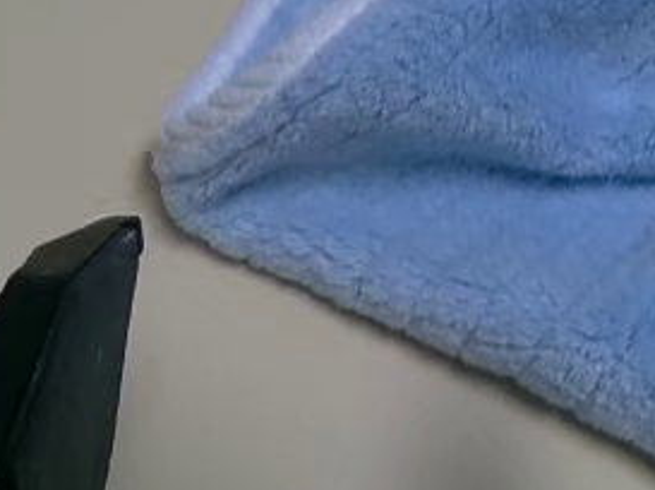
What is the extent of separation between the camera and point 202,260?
227mm

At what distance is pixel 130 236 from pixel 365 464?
0.317ft

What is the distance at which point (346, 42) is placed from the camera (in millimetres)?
206

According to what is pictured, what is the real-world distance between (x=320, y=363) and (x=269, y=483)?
1.13 inches

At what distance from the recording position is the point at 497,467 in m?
0.204

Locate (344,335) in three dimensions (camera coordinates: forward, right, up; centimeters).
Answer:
(21.7, 0.4, -2.0)

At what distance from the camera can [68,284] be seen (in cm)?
10.2

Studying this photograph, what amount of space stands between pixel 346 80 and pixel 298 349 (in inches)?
2.40

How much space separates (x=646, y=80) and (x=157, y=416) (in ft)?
0.457

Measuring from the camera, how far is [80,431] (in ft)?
0.330

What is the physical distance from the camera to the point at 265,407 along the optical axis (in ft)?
0.687

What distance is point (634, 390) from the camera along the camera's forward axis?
0.197 metres

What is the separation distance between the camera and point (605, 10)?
0.218m

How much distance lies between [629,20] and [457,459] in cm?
10.9

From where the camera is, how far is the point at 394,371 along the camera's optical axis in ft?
0.700

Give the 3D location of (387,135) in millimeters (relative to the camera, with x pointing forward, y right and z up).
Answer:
(213, 14, 25)

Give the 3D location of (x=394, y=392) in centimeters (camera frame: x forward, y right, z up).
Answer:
(21.1, 1.5, -3.2)

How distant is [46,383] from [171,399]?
4.86 inches
